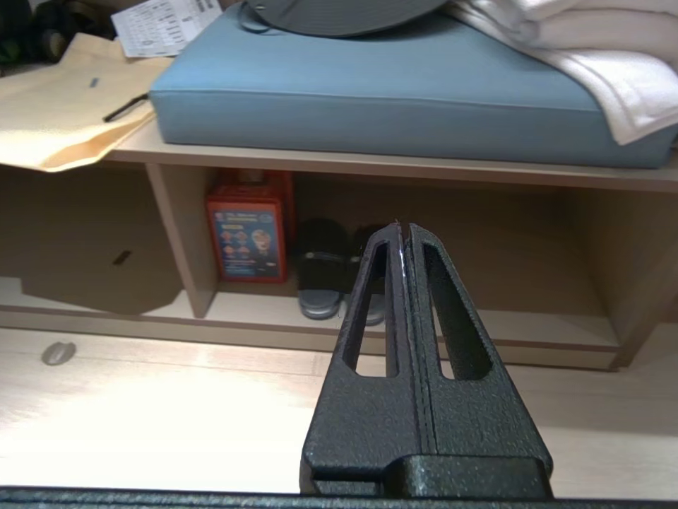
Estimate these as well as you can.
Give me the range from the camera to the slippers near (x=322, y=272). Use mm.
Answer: 929
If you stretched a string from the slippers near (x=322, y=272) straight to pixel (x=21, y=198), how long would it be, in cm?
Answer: 80.2
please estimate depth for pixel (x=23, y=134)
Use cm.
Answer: 65.0
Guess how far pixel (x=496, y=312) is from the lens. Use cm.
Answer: 88.3
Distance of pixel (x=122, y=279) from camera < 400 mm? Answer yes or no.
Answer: No
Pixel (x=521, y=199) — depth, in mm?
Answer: 1140
